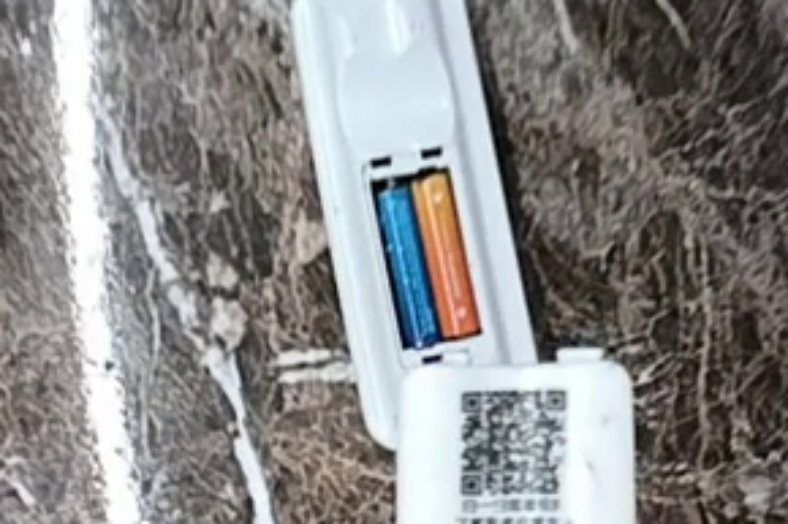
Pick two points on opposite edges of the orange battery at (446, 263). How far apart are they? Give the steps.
Real size ≈ 4.4 cm
Opposite edges: (429, 174), (461, 336)
Size in pixels = √((461 − 429)² + (336 − 174)²) = 165 px
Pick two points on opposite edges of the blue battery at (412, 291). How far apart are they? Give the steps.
Real size ≈ 4.2 cm
Opposite edges: (392, 189), (423, 346)
Size in pixels = √((423 − 392)² + (346 − 189)²) = 160 px
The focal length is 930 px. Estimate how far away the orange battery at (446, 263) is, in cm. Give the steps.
Distance from the camera = focal length × real size ÷ size in pixels = 930 × 4.4 ÷ 165 = 24.8 cm
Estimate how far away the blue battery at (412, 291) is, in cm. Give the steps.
Distance from the camera = focal length × real size ÷ size in pixels = 930 × 4.2 ÷ 160 = 24.4 cm
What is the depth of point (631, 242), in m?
0.269
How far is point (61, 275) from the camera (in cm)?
24.8
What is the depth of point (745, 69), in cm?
27.9
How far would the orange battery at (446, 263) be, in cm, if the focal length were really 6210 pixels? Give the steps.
Distance from the camera = focal length × real size ÷ size in pixels = 6210 × 4.4 ÷ 165 = 165.6 cm
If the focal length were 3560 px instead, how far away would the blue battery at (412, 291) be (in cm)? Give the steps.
Distance from the camera = focal length × real size ÷ size in pixels = 3560 × 4.2 ÷ 160 = 93.5 cm
